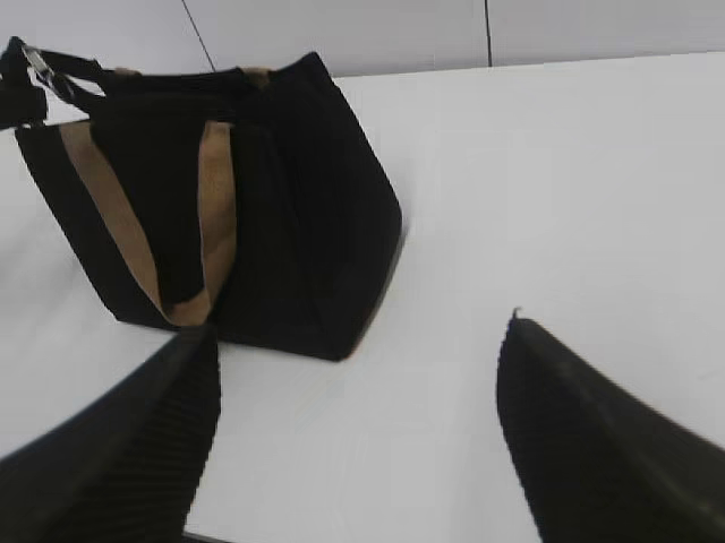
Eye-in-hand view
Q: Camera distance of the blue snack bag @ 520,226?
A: I can't find the blue snack bag in this picture.
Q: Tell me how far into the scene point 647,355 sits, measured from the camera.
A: Point 647,355 sits about 33.6 cm away.
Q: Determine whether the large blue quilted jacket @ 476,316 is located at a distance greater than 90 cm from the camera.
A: This photo doesn't show any large blue quilted jacket.
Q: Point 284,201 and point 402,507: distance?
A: It comes to 19.5 cm.
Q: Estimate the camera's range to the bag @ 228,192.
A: 35.7 cm from the camera.
